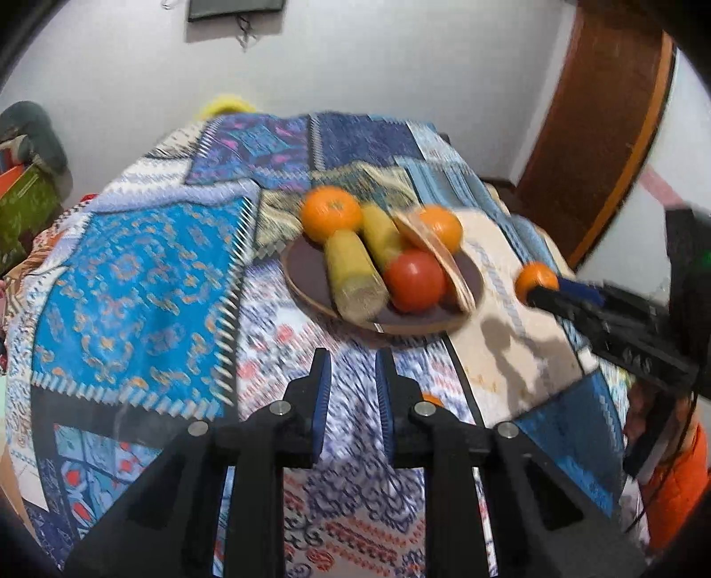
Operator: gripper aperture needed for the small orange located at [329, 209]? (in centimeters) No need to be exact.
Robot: ~6 centimeters
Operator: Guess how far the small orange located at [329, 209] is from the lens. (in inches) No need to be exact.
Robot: ~10 inches
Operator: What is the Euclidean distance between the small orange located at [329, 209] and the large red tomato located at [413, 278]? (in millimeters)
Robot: ~114 millimeters
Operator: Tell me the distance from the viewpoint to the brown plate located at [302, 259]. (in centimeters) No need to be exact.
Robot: ~25 centimeters
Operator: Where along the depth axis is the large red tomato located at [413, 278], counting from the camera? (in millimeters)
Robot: ~197 millimeters
